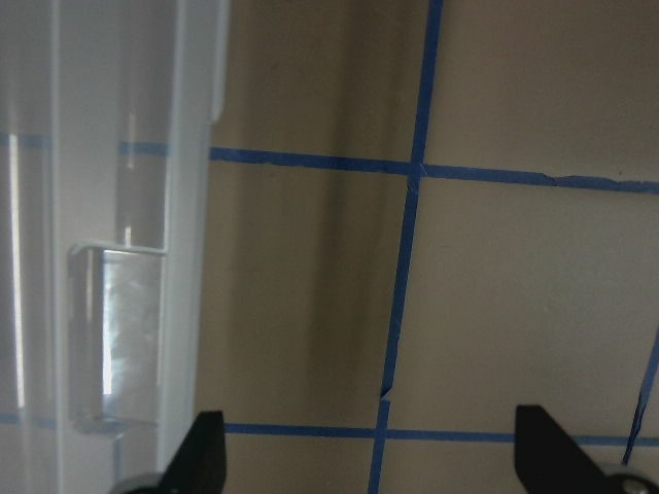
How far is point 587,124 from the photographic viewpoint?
37.0 cm

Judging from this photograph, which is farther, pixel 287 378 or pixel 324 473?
pixel 324 473

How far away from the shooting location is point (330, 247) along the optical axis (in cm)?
38.8

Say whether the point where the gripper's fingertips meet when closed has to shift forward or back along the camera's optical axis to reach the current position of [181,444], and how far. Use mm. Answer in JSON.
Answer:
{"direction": "back", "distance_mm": 34}

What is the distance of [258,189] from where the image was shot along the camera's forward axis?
371mm

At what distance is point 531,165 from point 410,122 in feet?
0.340

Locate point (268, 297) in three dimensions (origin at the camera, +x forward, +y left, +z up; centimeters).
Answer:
(39.7, 5.2, -4.1)

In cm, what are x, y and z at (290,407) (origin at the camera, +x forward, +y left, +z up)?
(42.7, 3.6, -14.2)

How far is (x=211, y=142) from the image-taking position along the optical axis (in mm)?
359

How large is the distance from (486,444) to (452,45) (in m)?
0.353

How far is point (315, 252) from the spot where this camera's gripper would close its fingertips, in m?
0.235

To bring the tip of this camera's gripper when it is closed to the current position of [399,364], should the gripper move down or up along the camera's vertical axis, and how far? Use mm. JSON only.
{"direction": "down", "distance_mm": 45}

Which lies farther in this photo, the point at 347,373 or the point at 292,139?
the point at 347,373

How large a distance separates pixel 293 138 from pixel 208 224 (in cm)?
9.5

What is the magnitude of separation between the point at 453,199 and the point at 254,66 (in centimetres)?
18.2

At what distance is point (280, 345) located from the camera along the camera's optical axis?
1.344 ft

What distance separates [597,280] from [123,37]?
420mm

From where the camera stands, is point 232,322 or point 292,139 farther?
point 232,322

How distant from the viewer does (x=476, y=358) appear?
42.4cm

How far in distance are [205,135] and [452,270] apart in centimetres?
22.4

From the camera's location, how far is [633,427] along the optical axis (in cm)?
45.3

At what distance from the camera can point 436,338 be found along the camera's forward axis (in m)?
0.416

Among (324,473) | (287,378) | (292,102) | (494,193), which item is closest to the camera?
(292,102)

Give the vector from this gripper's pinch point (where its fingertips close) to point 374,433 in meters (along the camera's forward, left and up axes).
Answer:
(0.279, -0.028, -0.113)

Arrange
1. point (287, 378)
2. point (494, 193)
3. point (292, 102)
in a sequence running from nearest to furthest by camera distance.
point (292, 102)
point (494, 193)
point (287, 378)

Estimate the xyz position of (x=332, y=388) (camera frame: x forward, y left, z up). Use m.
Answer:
(0.424, -0.001, -0.124)

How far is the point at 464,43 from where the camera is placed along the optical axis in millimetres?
349
